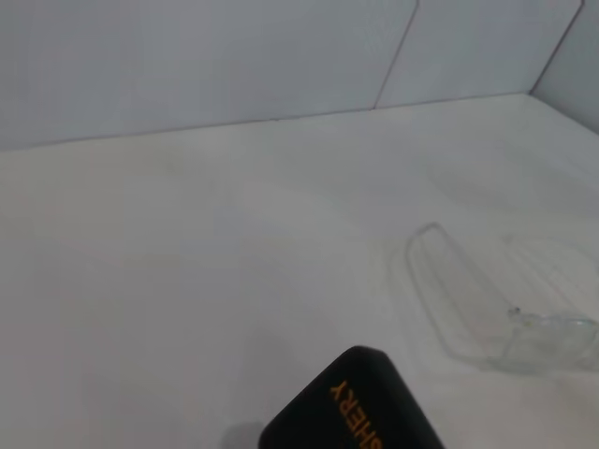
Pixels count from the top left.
real distance the point at (332, 186) to the point at (207, 400): 0.24 meters
the point at (181, 427) z-depth: 0.26 meters
estimated 3D distance, the point at (591, 69) to the point at (181, 427): 0.76 meters
the point at (591, 69)/the point at (101, 145) closer to camera: the point at (101, 145)
the point at (296, 75) z distance from camera: 0.52 meters
camera proximity the point at (207, 400) vs the point at (267, 246): the point at (207, 400)
